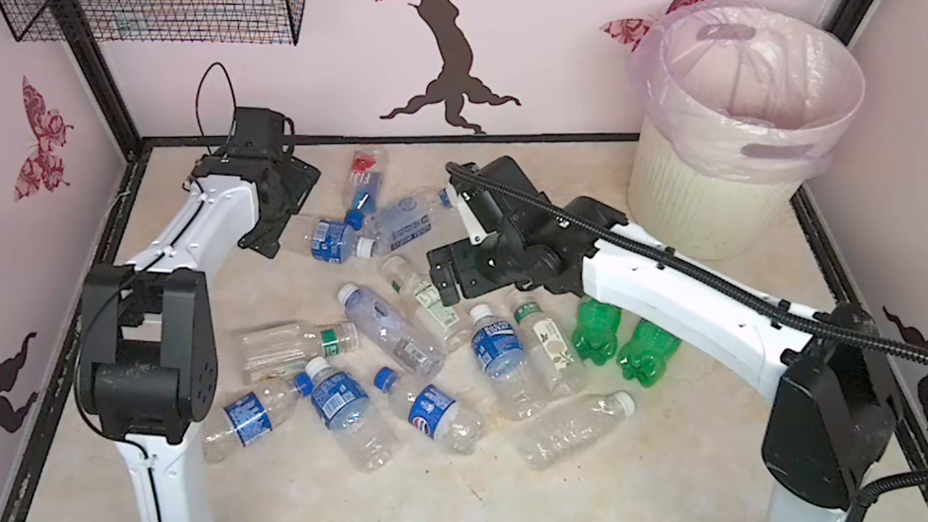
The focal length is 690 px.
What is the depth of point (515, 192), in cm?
66.6
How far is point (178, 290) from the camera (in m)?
0.530
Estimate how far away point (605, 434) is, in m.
0.890
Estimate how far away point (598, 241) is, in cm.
59.2
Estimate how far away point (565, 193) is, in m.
1.133
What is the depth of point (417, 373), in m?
0.910
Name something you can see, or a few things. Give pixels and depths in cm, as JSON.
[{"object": "square clear bottle green ring", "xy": [275, 350], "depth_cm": 95.1}, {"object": "black corrugated cable conduit", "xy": [610, 243], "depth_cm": 58.7}, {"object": "white ribbed waste bin", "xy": [689, 207], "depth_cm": 99.3}, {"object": "clear empty bottle white cap", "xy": [541, 440], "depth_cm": 88.1}]
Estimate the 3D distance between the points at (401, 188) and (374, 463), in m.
0.464
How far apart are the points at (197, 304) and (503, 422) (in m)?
0.493
